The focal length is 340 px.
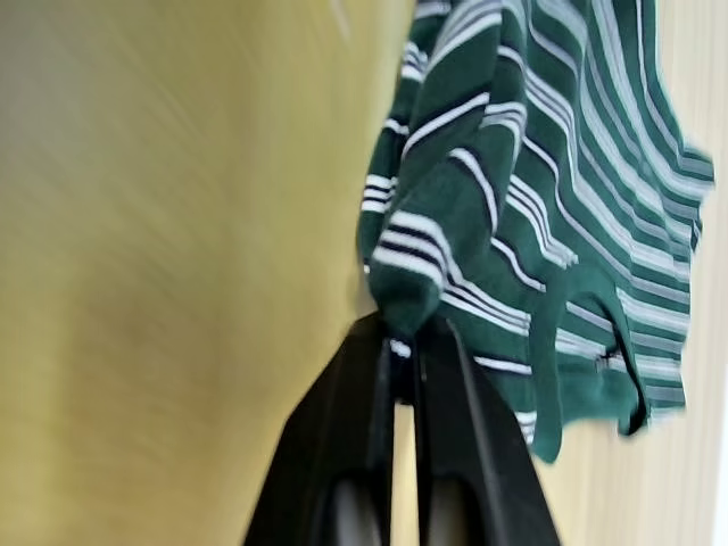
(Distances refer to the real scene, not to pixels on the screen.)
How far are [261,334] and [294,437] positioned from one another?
0.04 metres

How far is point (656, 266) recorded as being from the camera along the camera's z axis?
24.0cm

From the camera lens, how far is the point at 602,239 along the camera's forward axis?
0.667 ft

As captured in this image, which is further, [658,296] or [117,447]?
[658,296]

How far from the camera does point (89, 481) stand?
0.286 feet

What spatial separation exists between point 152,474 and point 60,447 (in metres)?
0.02

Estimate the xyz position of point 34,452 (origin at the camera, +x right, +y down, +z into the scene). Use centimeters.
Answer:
(-8.0, 3.8, 8.1)

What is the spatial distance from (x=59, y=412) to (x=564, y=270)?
0.21 meters

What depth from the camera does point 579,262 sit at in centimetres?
19.1

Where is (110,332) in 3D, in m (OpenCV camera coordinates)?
(-0.066, 0.010, 0.088)

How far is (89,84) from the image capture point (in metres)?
0.08

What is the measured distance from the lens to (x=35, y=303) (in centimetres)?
8.0

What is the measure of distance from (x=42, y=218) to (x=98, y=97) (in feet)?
0.11

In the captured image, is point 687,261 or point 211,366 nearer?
point 211,366

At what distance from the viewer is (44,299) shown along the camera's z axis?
81 millimetres

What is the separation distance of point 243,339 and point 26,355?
4.8cm

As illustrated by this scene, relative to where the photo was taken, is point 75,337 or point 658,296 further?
point 658,296

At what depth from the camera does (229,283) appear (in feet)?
0.32

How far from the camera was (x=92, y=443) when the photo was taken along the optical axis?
3.43 inches

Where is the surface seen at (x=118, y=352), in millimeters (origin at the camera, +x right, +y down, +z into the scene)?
(-64, 15, 88)

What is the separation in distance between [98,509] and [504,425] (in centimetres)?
10.3
